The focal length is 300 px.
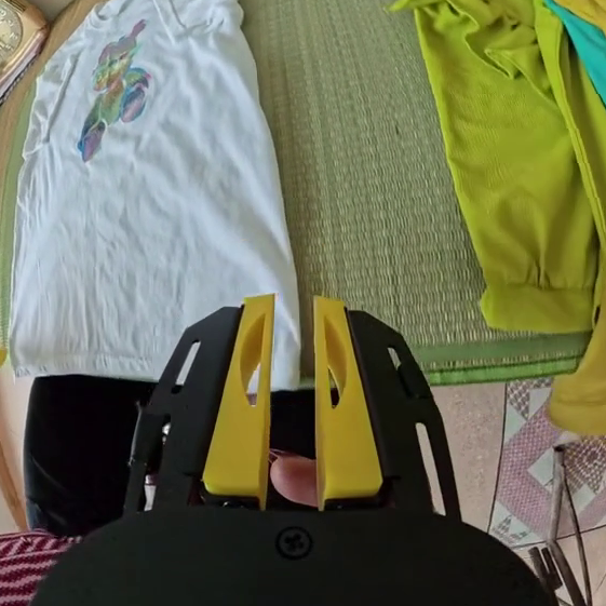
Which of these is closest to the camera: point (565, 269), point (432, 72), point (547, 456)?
point (565, 269)

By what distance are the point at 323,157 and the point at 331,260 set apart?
0.100 meters

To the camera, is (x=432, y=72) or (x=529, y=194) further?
(x=432, y=72)

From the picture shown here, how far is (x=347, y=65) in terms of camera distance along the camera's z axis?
25.8 centimetres

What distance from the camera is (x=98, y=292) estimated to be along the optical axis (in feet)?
1.136

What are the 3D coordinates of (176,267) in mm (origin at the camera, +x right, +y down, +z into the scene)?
(-134, -38, 304)

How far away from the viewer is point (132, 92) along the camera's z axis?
0.351m

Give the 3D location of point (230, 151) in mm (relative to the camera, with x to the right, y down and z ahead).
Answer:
(-74, -155, 284)

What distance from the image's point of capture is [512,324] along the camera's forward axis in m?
0.194

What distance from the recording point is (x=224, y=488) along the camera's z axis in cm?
5.7

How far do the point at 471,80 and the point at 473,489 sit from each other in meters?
1.018

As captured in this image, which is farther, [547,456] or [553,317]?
[547,456]

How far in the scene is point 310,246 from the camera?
0.267m

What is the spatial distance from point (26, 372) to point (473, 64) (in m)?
0.785

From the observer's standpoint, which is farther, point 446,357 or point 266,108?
point 266,108

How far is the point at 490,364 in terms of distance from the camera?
215 millimetres

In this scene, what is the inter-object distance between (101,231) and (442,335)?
42.3cm

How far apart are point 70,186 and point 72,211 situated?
51mm

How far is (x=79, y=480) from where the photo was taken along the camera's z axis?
0.347 meters

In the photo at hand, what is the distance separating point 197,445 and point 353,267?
211 millimetres

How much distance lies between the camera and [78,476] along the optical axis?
13.74 inches

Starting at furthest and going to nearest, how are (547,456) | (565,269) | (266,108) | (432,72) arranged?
1. (547,456)
2. (266,108)
3. (432,72)
4. (565,269)

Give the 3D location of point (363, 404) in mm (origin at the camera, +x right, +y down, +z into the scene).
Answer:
(16, 27, 77)
